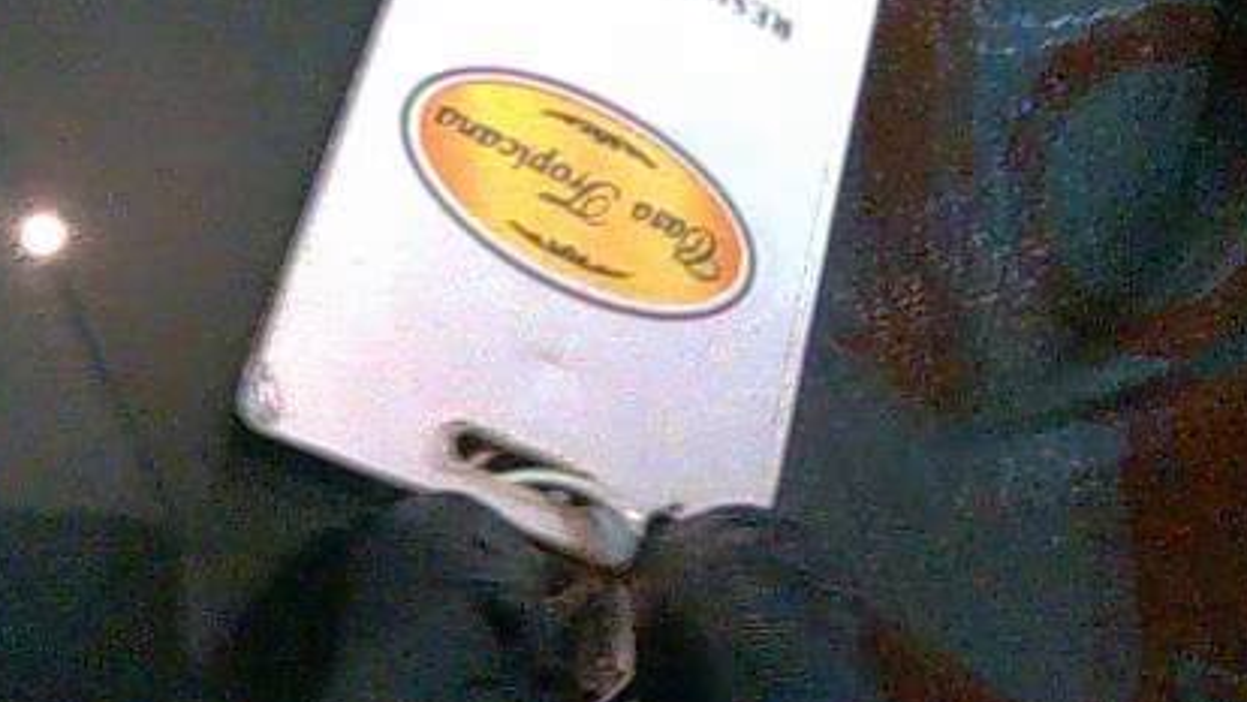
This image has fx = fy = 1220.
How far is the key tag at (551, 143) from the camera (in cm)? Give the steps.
Real span ≈ 5.1 cm
Opposite edges: (359, 72), (822, 244)
Apparent span = √((822 - 359)² + (244 - 72)²) = 494 px
Depth = focal length × real span / apparent span = 1220 × 5.1 / 494 = 12.6 cm
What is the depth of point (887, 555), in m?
0.129
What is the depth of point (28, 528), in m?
0.093
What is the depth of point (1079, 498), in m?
0.139
